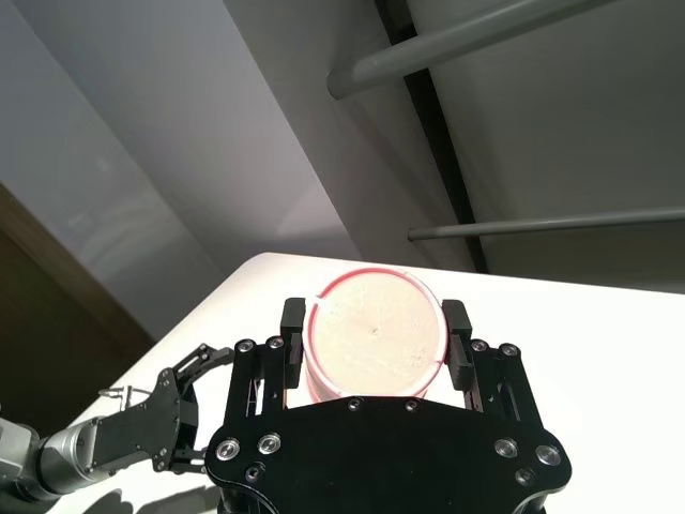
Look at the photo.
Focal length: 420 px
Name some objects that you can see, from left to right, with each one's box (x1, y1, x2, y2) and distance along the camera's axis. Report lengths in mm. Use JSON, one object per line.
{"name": "grey metal pipe", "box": [328, 0, 614, 99], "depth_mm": 544}
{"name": "grey metal pipe", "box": [408, 207, 685, 241], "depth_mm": 634}

